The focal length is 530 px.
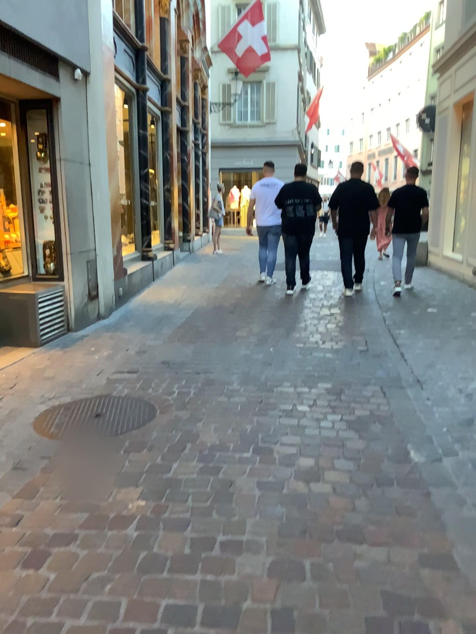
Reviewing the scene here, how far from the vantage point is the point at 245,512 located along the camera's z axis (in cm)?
211

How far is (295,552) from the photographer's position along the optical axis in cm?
187

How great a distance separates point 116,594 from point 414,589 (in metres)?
0.96

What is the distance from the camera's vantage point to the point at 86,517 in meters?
2.11

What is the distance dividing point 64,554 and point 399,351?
3.21 metres

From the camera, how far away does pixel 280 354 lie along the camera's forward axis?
432cm

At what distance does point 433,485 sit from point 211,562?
3.62ft

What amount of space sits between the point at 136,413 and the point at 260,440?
846 mm

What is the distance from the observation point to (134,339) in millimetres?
4848

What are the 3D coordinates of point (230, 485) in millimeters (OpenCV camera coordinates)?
(-28, 773, 2320)

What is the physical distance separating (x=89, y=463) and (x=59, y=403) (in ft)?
3.01

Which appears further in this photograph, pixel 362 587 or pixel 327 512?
pixel 327 512

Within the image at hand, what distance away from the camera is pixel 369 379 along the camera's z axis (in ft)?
12.2

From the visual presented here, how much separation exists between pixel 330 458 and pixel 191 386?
1.32 meters

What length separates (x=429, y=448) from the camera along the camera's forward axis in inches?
106

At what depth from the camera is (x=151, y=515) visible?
2107 mm

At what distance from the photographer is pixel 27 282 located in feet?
16.3

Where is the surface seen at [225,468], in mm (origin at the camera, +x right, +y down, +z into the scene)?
(-53, 744, 2477)

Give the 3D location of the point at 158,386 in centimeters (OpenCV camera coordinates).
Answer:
(-54, 53, 364)
